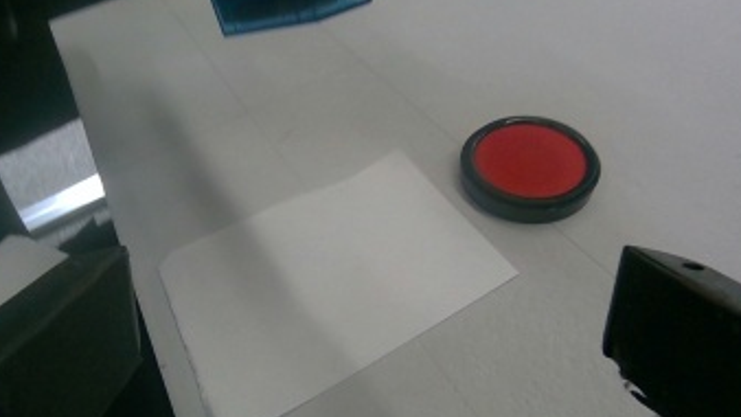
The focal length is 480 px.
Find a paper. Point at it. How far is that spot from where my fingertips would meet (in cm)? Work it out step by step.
Where the fingertips would meet: pixel (363, 261), depth ≈ 11.2 cm
Paper: pixel (312, 286), depth ≈ 23.4 cm
Forward = object depth − fingertip depth = 23.4 − 11.2 = 12.2 cm
Right of the fingertips ≈ -1.5 cm
Down from the fingertips ≈ 1.9 cm
Distance = √(forward² + right² + down²) = √(12.2² + (-1.5)² + 1.9²) = 12.4 cm
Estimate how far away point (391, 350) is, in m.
0.209
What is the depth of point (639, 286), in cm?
8.3
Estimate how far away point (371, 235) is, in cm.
24.7
